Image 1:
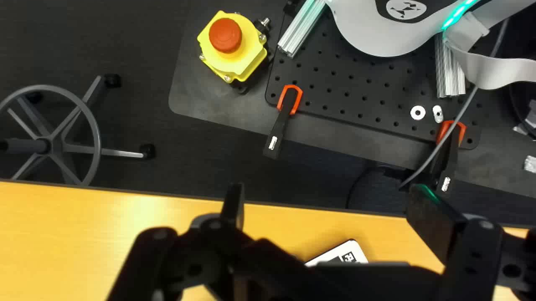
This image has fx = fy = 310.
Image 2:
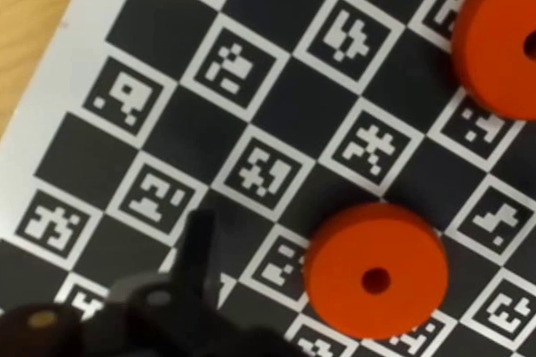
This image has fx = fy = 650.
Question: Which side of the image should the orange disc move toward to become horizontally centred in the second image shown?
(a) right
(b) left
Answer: (b) left

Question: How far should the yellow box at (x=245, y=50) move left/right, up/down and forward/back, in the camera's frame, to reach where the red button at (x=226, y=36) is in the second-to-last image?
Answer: Left: 2 cm, up: 1 cm, back: 3 cm

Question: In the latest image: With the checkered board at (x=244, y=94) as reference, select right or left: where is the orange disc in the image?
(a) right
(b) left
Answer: (a) right

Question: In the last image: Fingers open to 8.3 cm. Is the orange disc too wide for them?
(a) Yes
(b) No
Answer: (b) No

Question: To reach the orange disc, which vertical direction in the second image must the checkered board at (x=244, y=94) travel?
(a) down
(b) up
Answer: (a) down

